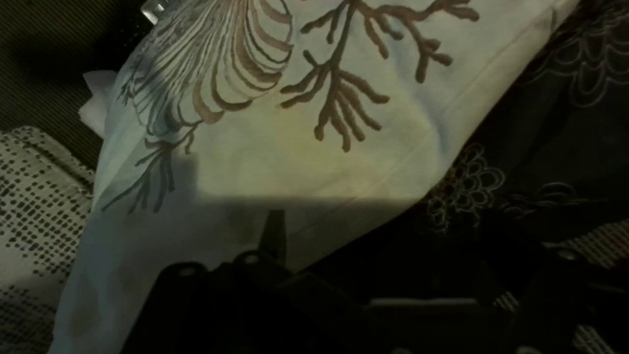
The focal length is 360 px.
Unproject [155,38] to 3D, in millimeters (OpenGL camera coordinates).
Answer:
(-132, 115, -293)

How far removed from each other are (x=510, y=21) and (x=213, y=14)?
0.614 ft

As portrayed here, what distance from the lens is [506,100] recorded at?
0.587 feet

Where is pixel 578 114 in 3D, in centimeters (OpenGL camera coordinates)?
(11.9, 3.0, -16.5)

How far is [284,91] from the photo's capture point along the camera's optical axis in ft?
0.637

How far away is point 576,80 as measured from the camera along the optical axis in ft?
0.548

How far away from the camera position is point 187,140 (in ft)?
0.677

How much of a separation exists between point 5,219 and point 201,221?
369 millimetres

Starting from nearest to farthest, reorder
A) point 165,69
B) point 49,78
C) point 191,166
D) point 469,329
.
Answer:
point 469,329
point 191,166
point 165,69
point 49,78

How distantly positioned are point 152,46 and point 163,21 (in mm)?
31

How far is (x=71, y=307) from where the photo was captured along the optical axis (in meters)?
0.197

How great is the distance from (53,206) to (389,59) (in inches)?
16.88

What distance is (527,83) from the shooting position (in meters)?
0.176

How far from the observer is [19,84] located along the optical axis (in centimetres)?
48.0

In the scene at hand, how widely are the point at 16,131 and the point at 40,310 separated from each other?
233 millimetres

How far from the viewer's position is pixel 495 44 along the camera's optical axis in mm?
162

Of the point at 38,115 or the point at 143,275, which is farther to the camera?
the point at 38,115

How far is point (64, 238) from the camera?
42.6 cm

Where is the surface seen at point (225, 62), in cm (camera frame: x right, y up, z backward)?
(-5.6, 7.2, -22.1)

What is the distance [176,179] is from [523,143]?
0.179 meters

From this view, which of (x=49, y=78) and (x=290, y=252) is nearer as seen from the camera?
(x=290, y=252)

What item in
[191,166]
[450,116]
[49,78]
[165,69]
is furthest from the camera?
[49,78]

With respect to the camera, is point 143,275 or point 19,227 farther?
point 19,227
